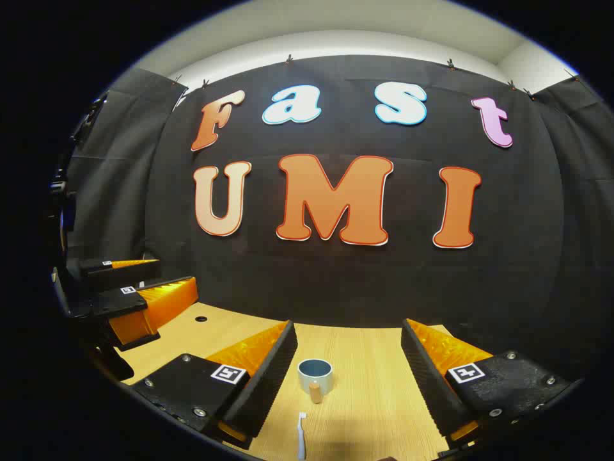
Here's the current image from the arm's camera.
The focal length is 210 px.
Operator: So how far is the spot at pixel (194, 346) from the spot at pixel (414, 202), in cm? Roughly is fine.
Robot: 101 centimetres
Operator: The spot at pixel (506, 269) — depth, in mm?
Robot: 542 millimetres
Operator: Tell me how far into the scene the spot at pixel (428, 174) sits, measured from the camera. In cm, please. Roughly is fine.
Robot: 61 centimetres
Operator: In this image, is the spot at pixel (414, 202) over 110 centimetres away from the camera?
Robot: no
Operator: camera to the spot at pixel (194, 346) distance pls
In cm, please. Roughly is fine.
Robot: 57 centimetres
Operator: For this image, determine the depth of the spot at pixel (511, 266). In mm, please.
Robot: 532 millimetres
